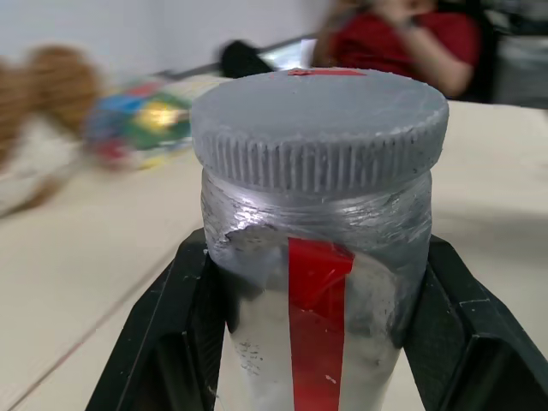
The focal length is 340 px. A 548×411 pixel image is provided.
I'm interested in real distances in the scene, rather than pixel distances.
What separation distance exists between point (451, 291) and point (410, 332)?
0.062 ft

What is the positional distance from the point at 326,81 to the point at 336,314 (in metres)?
0.049

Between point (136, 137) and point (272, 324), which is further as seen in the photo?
point (136, 137)

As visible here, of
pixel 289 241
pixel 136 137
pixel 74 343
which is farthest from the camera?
pixel 136 137

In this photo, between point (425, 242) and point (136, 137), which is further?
point (136, 137)

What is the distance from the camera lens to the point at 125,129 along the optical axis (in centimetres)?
39.1

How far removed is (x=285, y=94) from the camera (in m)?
0.068

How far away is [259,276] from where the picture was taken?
65mm

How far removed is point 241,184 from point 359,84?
0.035m

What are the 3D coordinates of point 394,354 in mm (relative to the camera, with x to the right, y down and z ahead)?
(28, 34, 77)

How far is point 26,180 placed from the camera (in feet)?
1.067

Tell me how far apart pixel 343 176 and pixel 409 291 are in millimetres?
31

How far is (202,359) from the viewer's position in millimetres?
65

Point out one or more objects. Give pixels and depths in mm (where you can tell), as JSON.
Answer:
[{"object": "jar", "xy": [318, 325], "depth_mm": 66}, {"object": "ribbed lid", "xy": [319, 121]}]

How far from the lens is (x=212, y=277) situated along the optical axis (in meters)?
0.074

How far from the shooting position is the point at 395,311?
6.7cm

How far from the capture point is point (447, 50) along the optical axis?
87.4cm

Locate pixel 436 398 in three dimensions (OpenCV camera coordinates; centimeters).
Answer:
(3.1, 3.7, 6.5)
